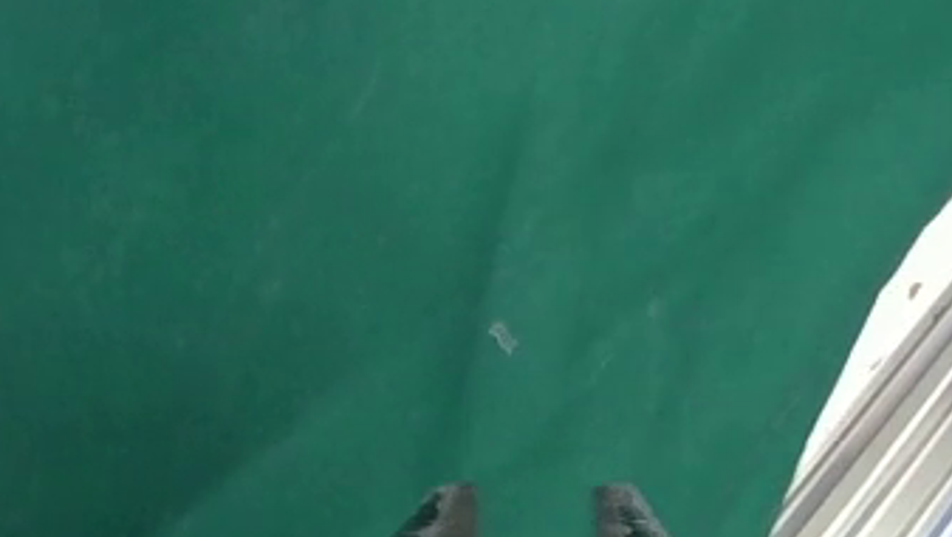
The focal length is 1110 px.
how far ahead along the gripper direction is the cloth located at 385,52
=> 11.9 centimetres
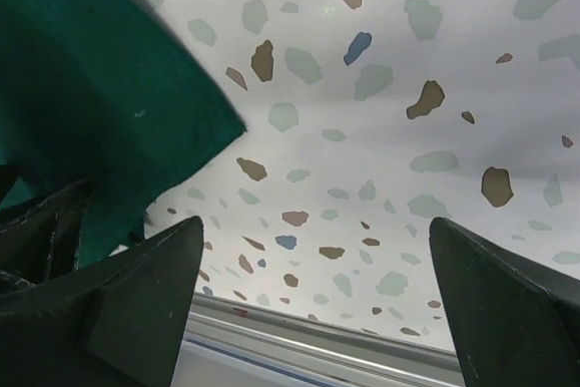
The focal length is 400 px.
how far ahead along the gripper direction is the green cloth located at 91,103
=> 9.4 centimetres
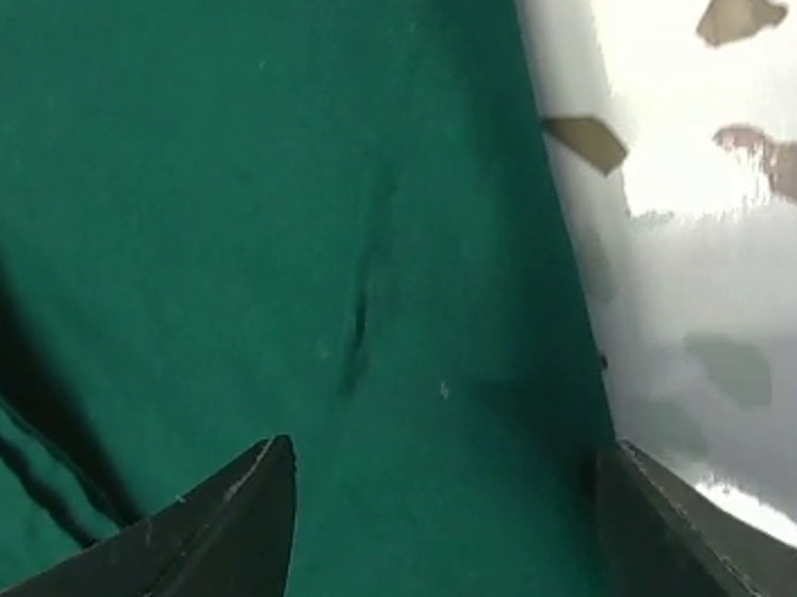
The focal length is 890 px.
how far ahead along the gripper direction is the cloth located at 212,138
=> 8.6 centimetres
